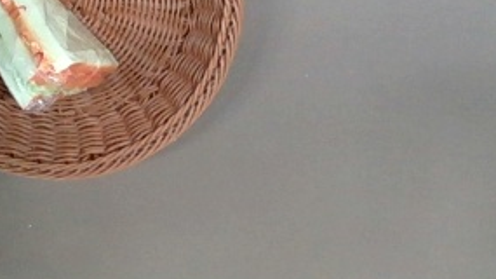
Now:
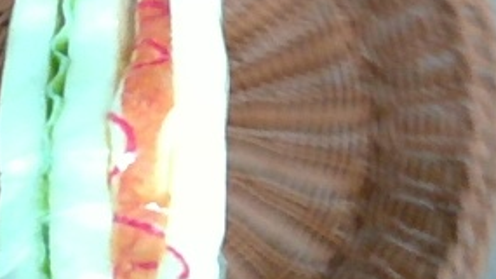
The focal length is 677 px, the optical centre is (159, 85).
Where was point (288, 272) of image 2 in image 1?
[164, 46]
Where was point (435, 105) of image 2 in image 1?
out of view
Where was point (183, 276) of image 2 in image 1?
moved
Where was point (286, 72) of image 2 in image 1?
out of view
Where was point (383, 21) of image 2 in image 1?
out of view
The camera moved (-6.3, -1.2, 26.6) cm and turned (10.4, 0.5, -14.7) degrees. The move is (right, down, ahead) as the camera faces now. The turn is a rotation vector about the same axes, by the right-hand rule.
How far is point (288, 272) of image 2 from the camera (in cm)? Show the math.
In image 1: (164, 46)
Lens distortion: small
Without the rotation = (164, 46) rotated by (-10.4, -0.5, 14.7) degrees = (152, 170)
Parallax in x = 152 - 288 = -136 px
Pixels from centre = 152 - 159 = -7 px
Depth = (focal length * move right - pixels from centre * move ahead) / parallax = (677 * (-6.3) - (-7) * 26.6) / (-136) = (-4265.1 - (-186.2)) / (-136) = -4078.9 / (-136) = 30.0 cm
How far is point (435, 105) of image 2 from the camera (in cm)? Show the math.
In image 1: out of view, so can't triangulate
Depth: about 26.1 cm
